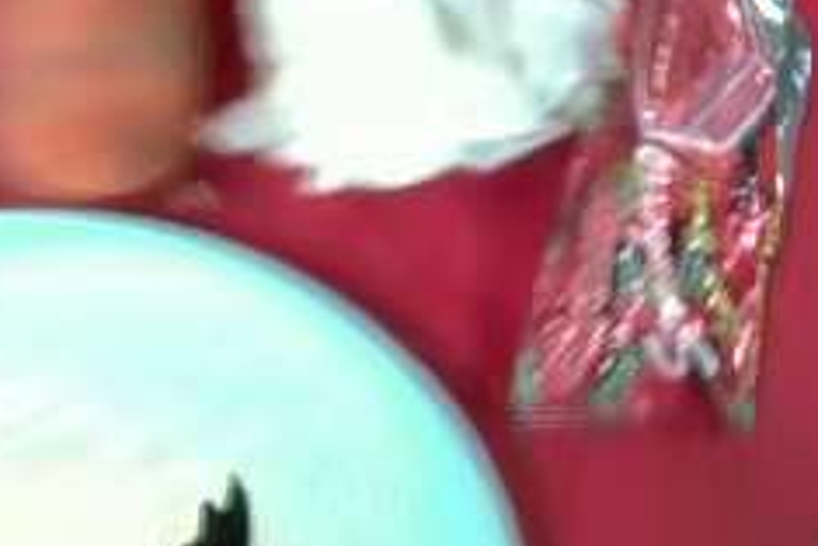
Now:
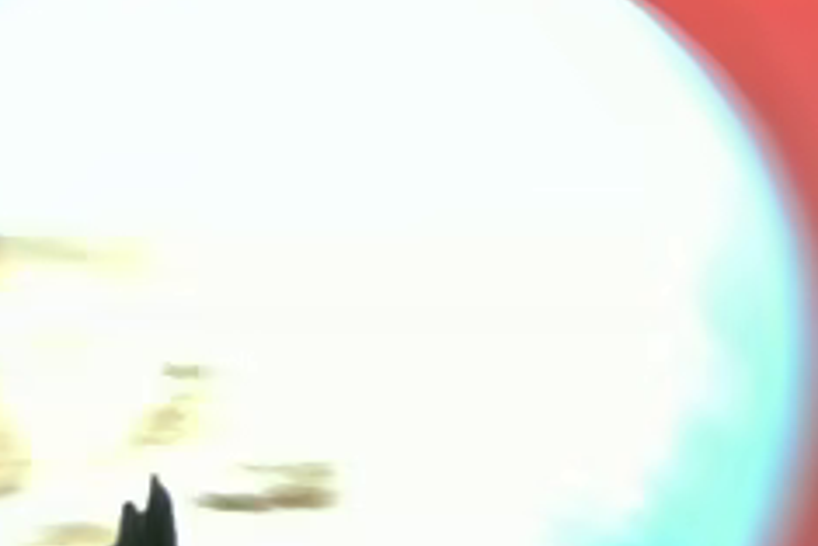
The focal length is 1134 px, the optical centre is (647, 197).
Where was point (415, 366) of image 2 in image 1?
out of view
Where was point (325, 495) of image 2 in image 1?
out of view
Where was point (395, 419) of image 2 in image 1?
out of view
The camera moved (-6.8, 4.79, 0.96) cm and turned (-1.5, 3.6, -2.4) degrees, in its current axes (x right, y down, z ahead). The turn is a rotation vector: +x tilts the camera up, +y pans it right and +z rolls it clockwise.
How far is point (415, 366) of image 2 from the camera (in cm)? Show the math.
Same point in image 1: out of view, so can't triangulate
Depth by eye ≈ 22.0 cm
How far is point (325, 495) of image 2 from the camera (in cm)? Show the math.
Same point in image 1: out of view, so can't triangulate
Depth by eye ≈ 21.9 cm
